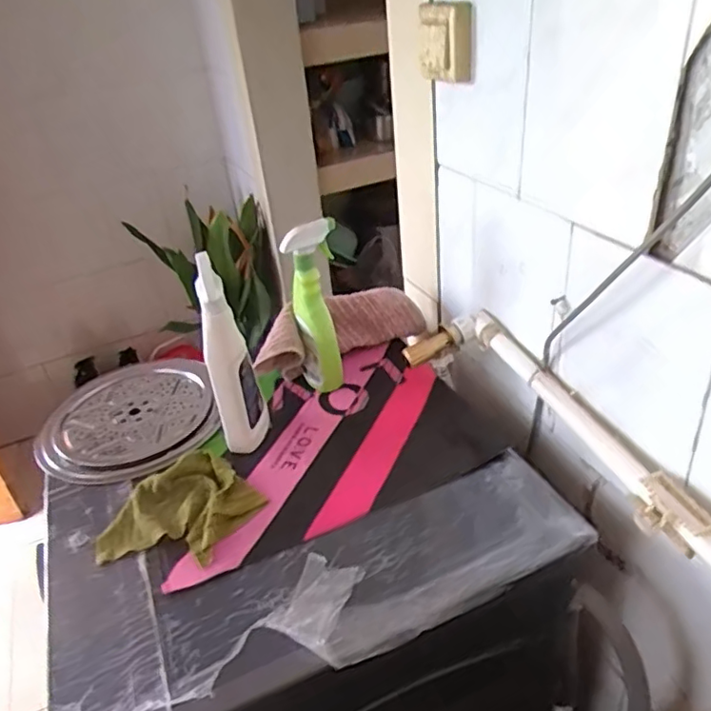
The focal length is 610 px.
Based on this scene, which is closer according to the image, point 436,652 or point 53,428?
point 436,652

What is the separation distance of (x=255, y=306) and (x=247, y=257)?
0.514 ft

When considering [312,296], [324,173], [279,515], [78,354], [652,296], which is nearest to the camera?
[652,296]

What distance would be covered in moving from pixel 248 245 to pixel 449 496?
126.8 cm

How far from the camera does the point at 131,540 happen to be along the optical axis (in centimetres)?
69.1

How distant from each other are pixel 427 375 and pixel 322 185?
100.8 centimetres

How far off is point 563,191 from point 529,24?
7.05 inches

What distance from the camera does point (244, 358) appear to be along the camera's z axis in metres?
0.736

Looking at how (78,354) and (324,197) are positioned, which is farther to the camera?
(78,354)

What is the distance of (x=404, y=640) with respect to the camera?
57.3 cm

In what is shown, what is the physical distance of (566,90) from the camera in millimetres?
621

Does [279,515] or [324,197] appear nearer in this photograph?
[279,515]

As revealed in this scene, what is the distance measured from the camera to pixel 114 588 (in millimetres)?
643

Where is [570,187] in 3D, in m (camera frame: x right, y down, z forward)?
(0.243, -0.190, 0.689)

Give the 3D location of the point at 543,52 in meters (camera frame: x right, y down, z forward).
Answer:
(0.190, -0.304, 0.613)

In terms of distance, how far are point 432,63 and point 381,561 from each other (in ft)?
1.855

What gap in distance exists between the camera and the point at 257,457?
0.797 meters

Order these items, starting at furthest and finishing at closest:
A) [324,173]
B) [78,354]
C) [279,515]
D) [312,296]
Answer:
[78,354]
[324,173]
[312,296]
[279,515]

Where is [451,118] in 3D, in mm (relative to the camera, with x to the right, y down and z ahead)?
(125, -307, 790)

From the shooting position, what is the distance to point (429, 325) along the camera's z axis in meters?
1.002

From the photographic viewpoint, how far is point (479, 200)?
0.778 metres

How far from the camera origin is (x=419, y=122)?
2.791 ft

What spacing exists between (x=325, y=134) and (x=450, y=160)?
2.837ft
